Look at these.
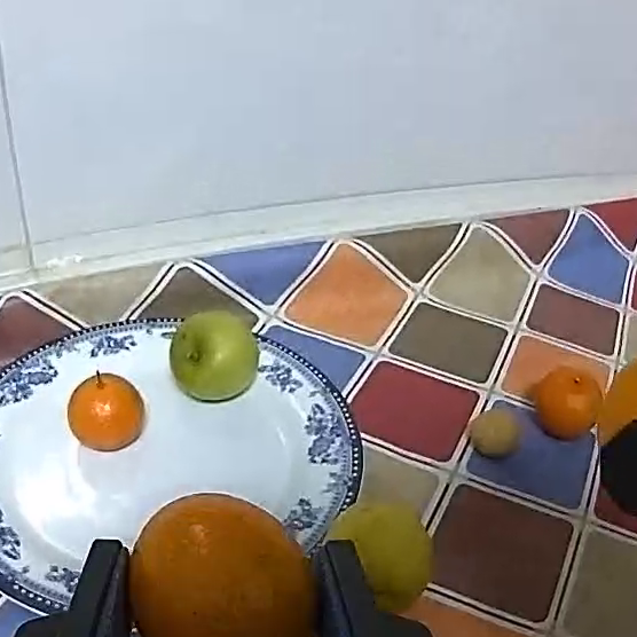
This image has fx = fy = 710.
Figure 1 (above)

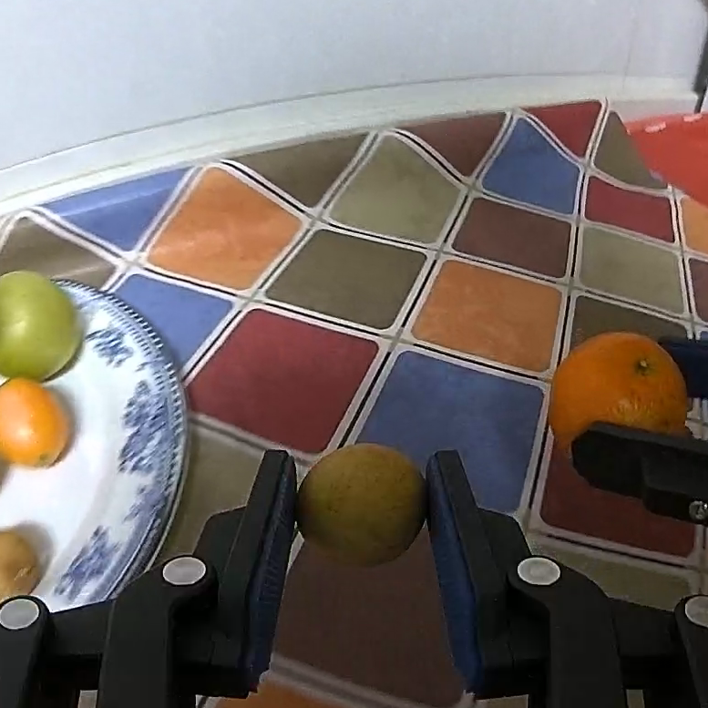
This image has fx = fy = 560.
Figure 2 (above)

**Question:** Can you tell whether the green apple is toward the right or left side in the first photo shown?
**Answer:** Left.

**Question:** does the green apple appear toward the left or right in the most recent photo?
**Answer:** Left.

